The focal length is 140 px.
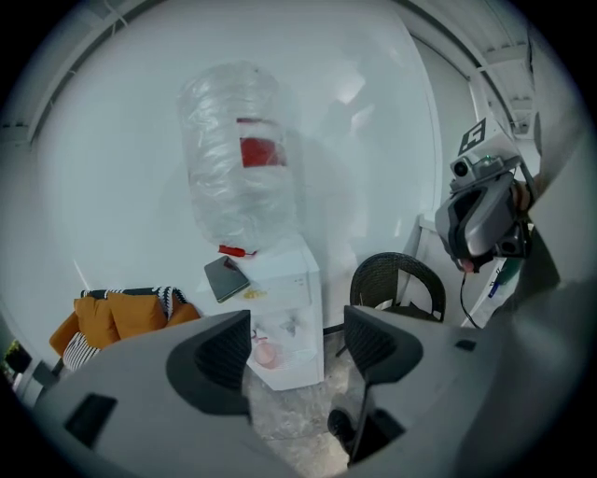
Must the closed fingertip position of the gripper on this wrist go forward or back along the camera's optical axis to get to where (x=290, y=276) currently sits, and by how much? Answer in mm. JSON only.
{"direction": "forward", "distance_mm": 197}

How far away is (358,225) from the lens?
660mm

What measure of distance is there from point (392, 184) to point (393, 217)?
0.180 m

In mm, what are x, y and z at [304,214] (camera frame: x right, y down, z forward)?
(27, -107, 600)

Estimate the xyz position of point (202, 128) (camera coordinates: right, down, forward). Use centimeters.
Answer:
(-18.5, -21.5, 20.1)

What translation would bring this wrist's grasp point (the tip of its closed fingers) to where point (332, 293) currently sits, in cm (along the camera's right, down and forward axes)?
(19.3, 26.7, 67.6)

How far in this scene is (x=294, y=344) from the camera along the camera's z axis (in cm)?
45.4

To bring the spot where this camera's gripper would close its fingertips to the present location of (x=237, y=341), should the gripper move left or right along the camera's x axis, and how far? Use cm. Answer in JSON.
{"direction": "left", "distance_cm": 4.3}

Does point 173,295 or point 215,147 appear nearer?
point 215,147

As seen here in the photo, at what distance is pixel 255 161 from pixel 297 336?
536mm

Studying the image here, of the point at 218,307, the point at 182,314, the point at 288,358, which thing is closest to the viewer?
the point at 218,307

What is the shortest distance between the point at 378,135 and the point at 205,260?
1005 mm

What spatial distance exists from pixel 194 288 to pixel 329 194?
2.721 ft

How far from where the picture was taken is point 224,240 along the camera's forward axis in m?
0.306

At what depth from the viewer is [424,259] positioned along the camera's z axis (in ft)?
2.320

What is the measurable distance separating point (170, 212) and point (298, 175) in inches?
23.09

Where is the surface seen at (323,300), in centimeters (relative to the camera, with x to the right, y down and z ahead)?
(14.8, 36.3, 79.2)

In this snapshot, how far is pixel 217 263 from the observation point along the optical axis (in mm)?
353

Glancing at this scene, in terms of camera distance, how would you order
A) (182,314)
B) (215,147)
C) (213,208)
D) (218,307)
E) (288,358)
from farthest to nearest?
(182,314) → (288,358) → (218,307) → (213,208) → (215,147)

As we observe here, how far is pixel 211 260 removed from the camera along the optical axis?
601 mm

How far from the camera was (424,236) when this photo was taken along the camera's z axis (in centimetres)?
68.7

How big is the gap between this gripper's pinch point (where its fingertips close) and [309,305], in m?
0.274

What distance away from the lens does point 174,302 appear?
1.966 feet

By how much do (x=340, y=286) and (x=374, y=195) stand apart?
52.3cm

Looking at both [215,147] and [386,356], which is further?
[215,147]

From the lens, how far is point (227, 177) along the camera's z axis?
248mm

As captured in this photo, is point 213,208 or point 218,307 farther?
point 218,307
